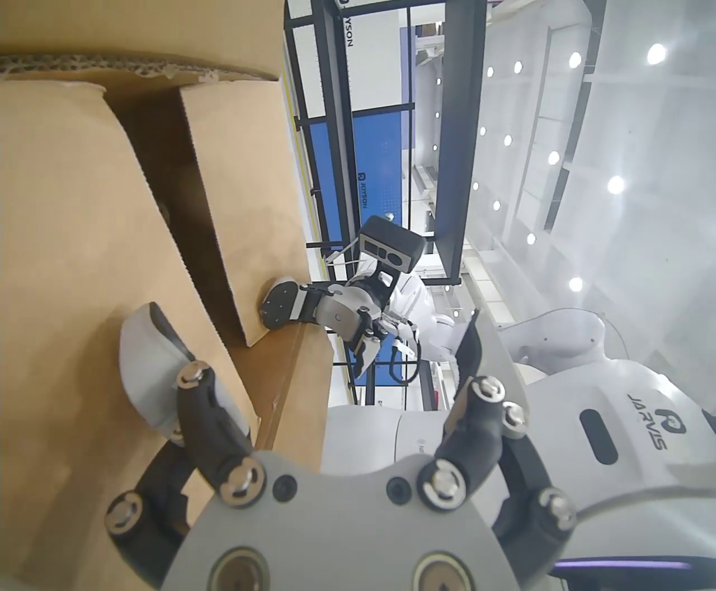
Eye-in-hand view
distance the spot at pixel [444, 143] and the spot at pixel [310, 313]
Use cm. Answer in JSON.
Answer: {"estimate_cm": 80.5}
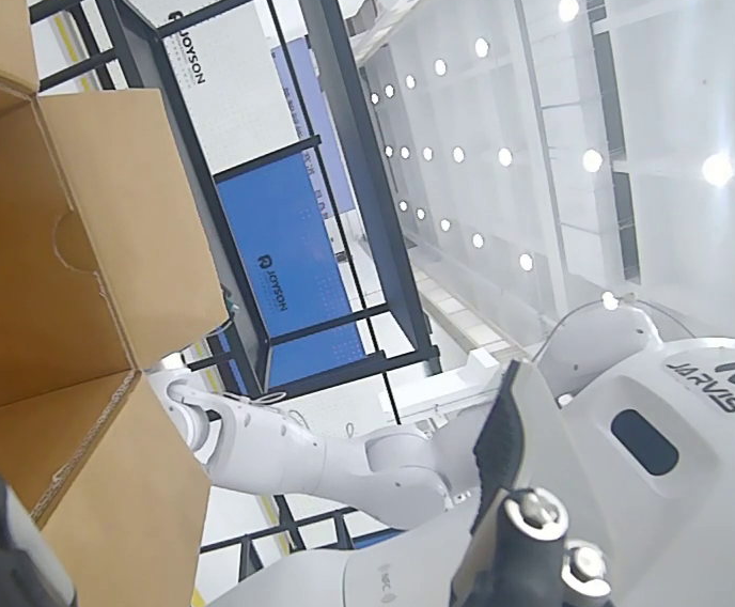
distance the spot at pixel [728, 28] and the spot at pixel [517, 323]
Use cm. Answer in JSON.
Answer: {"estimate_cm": 348.2}
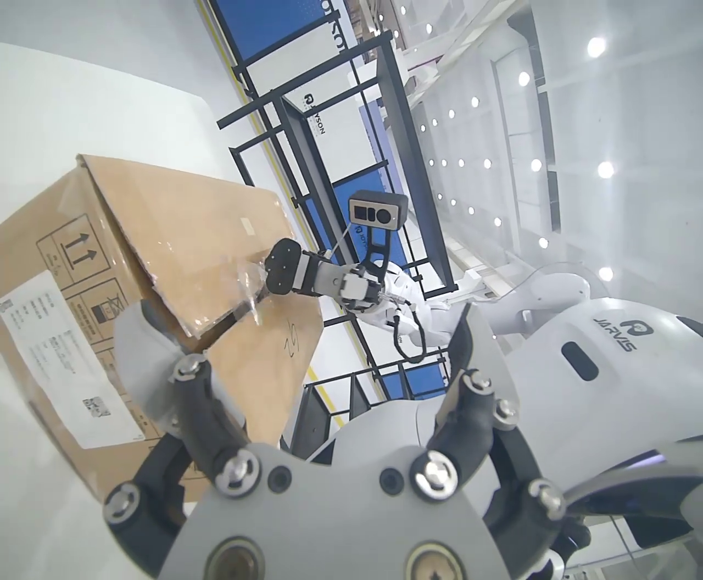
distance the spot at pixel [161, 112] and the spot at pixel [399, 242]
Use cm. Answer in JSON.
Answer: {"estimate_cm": 294.7}
